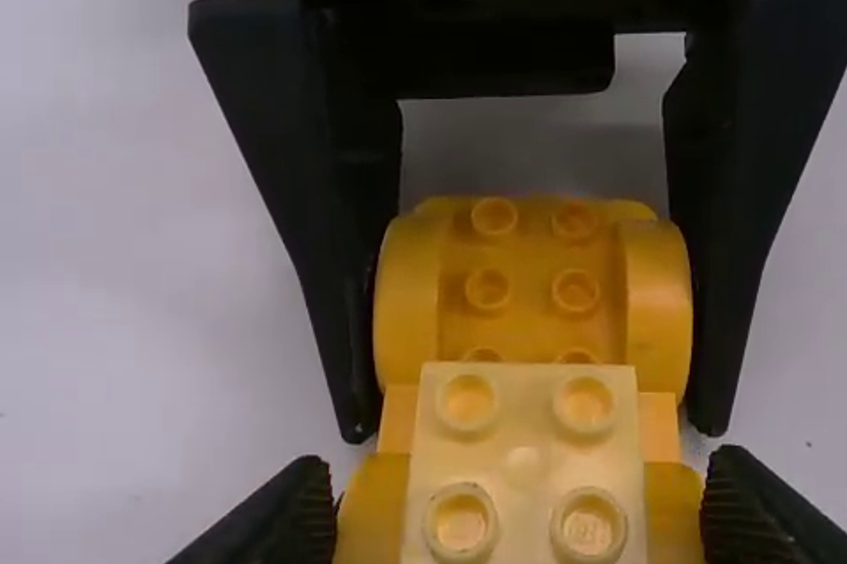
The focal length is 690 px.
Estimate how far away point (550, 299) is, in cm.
12.9
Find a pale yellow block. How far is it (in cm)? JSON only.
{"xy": [524, 552], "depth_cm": 8.7}
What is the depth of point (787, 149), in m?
0.107
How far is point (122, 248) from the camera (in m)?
0.164
